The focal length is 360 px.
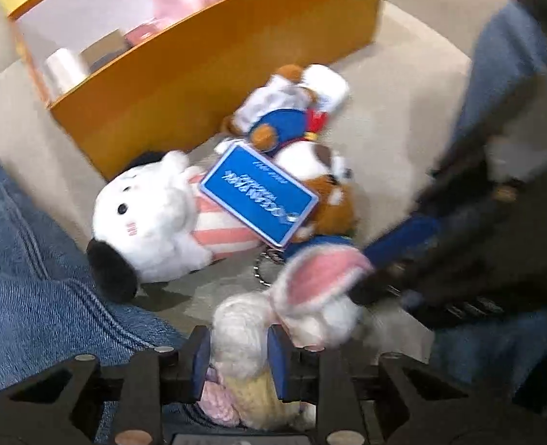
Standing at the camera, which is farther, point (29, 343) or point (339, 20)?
point (339, 20)

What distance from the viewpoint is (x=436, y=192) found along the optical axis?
0.167 metres

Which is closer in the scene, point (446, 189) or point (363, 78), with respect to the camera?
point (446, 189)

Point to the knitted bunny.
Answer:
(288, 312)

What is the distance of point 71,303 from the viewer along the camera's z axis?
0.549 ft

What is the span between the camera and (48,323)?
0.157 m

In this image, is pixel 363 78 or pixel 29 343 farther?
pixel 363 78

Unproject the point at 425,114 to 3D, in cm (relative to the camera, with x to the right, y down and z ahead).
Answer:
(13.6, -9.7, 29.1)

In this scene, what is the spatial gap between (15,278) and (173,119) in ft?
0.527

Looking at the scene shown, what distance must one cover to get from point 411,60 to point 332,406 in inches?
13.73

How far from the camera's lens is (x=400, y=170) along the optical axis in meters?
0.268

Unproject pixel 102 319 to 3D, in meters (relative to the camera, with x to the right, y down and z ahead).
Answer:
(-0.087, 0.049, 0.165)

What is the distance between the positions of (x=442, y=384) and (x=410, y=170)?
21.6cm

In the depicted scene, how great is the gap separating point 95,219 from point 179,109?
0.356 feet

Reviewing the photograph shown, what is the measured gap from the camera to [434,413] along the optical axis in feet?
0.207

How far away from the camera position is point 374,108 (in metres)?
0.294

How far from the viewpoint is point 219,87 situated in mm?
266

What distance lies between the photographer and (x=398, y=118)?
0.289 meters
